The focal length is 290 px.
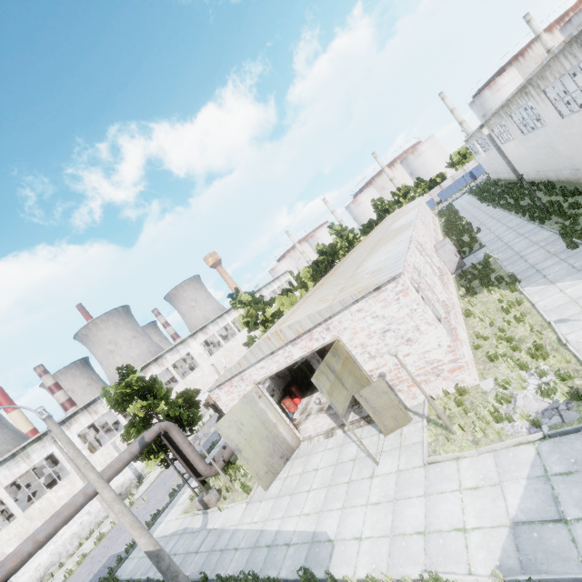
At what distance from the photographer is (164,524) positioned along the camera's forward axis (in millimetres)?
17875

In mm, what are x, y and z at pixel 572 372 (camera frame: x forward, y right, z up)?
(8453, 8176, -2364)

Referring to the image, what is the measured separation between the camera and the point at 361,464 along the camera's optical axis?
36.0 feet

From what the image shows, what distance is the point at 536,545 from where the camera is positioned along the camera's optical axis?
575 cm

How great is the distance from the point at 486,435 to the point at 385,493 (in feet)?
11.7

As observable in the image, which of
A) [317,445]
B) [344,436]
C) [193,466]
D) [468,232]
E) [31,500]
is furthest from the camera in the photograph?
[31,500]

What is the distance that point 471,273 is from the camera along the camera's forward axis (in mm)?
19625

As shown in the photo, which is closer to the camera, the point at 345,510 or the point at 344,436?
the point at 345,510

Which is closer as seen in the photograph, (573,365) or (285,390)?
(573,365)

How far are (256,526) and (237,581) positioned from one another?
2.02 metres

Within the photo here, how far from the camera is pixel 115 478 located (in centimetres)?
2880

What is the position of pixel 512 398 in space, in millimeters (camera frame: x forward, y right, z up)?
(8859, 6741, -3281)

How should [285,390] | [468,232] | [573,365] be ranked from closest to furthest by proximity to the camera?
1. [573,365]
2. [285,390]
3. [468,232]

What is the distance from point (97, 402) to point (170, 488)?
1445cm

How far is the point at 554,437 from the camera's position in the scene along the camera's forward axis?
7.24 metres

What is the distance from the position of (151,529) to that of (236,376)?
1250 centimetres

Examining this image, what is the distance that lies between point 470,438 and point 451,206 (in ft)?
169

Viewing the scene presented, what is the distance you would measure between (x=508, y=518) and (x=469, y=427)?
295 cm

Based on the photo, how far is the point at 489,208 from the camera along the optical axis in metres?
32.5

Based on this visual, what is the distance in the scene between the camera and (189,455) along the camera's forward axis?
16.2m

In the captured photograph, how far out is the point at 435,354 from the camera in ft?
35.4

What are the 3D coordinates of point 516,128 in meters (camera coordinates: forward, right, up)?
(24.47, 18.93, 13.65)

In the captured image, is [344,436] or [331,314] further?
[344,436]
